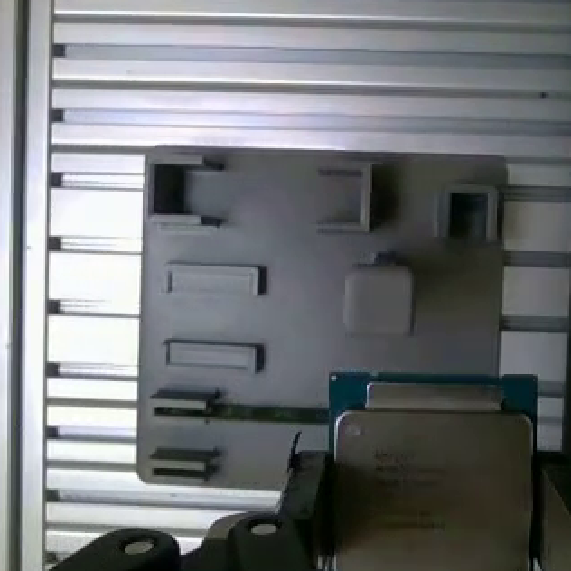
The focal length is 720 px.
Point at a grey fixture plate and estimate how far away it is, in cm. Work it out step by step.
Position in the image: (304, 308)
Opposite edges: (142, 315), (498, 326)
Size in the image = sqrt((498 - 142)^2 + (326 - 315)^2) = 356 px
Real size: about 21.6 cm
Depth = focal length * real size / size in the image = 720 * 21.6 / 356 = 43.7 cm
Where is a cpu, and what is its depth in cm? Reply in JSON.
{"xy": [432, 512], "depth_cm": 15.5}
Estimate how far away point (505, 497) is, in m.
0.155
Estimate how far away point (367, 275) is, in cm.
29.1
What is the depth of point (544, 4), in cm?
42.5
